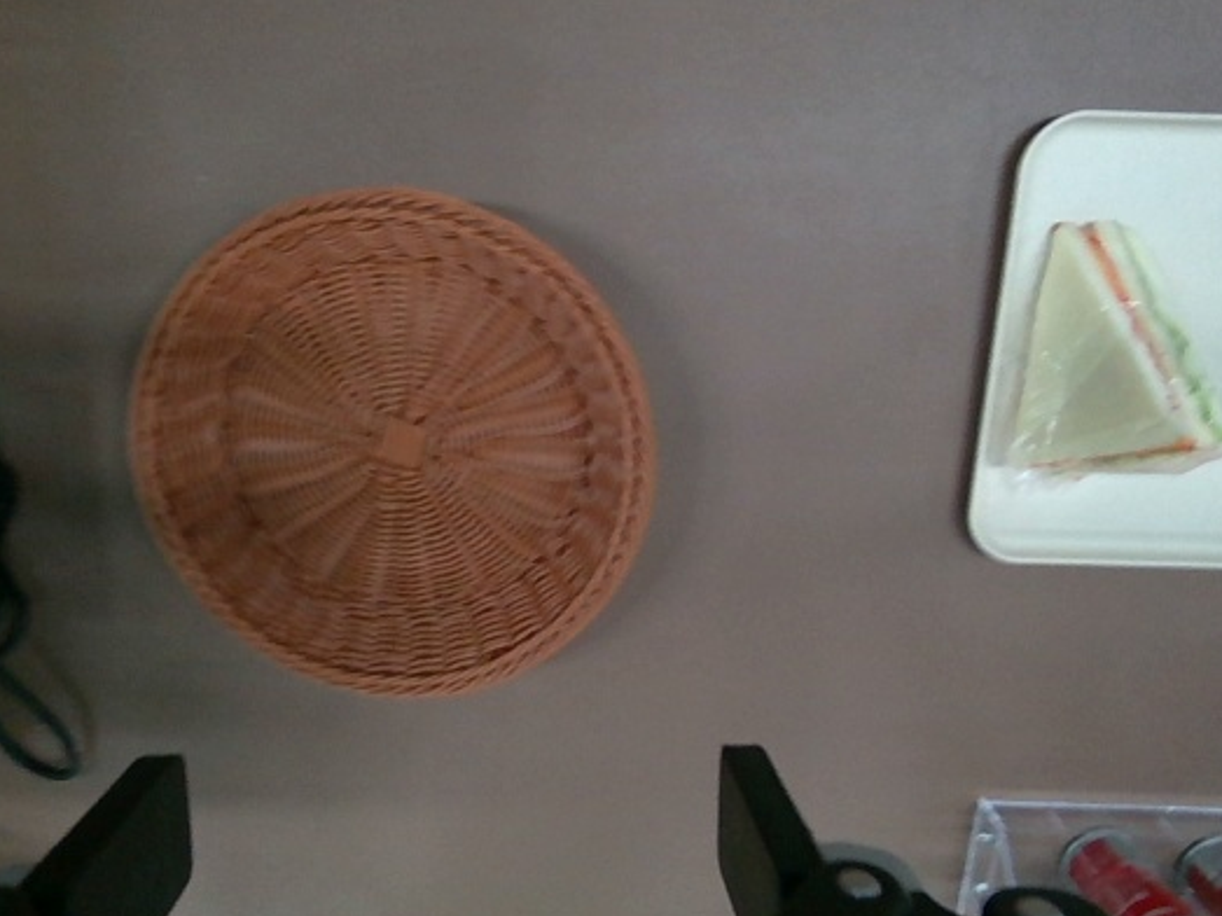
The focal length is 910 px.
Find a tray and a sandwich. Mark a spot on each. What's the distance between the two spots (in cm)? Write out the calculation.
Tray: pixel (1220, 192), depth ≈ 51.2 cm
Sandwich: pixel (1118, 391), depth ≈ 49.0 cm
Offset in the image plane ≈ 13.5 cm
Depth offset = 51.2 − 49.0 = 2.2 cm
Straight-line distance = √(offset in the image plane² + depth offset²) = √(13.5² + 2.2²) = 13.7 cm
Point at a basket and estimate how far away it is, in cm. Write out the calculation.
Pixel: (391, 445)
Opposite edges: (207, 254), (581, 628)
Span in the image = √((581 − 207)² + (628 − 254)²) = 529 px
Actual span ≈ 29.2 cm
Distance from the camera = focal length × actual span / span in the image = 910 × 29.2 / 529 = 50.2 cm
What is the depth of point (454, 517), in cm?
55.7
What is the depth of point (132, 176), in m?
0.522
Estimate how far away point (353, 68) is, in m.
0.504
